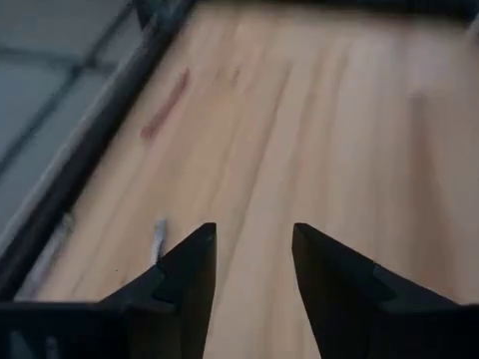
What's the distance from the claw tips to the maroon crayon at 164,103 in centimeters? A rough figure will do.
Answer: Around 25 cm.
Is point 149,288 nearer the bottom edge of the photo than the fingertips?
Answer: Yes.
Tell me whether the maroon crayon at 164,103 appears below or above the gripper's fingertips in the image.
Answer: Above.
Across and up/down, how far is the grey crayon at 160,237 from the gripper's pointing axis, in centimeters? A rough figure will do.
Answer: 6 cm to the left / 7 cm down.
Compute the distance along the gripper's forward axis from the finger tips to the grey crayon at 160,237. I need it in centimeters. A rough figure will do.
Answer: Around 12 cm.
